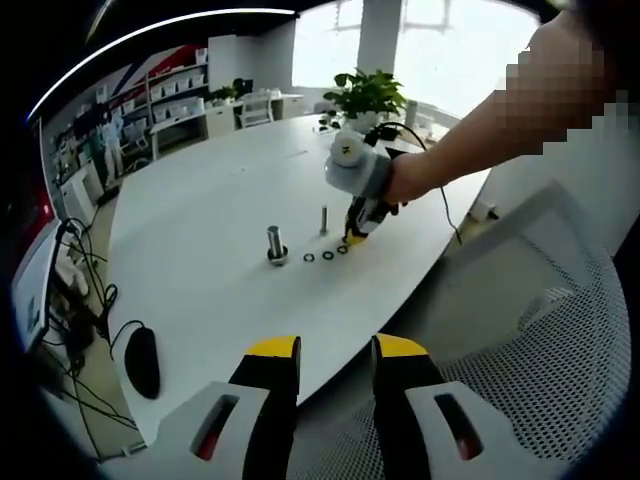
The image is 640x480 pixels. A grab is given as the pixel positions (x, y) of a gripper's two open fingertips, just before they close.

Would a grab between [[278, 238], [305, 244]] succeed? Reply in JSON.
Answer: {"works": false, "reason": "finger_hits_object"}

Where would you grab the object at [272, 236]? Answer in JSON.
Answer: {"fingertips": [[264, 247], [287, 243]]}

